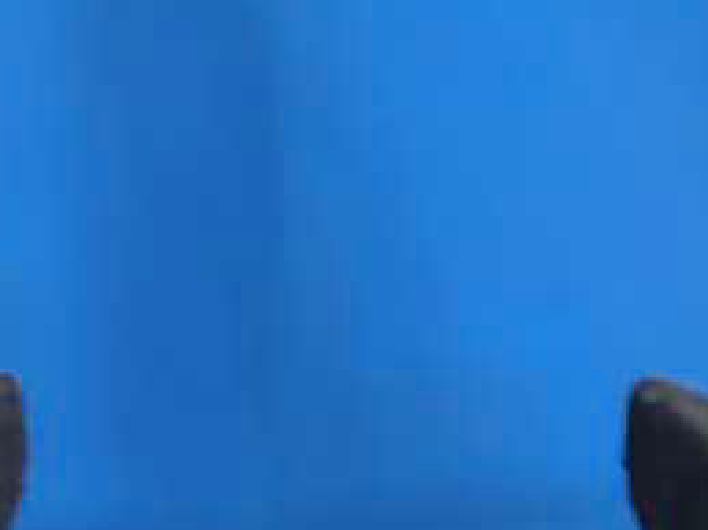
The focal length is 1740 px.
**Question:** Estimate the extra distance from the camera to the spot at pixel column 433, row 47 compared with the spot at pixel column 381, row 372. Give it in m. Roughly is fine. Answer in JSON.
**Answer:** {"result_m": 0.09}

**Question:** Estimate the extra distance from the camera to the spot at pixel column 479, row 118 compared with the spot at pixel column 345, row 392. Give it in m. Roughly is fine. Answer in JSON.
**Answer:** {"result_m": 0.08}

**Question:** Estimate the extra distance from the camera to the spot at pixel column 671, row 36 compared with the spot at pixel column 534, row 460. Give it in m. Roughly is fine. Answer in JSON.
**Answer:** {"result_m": 0.13}

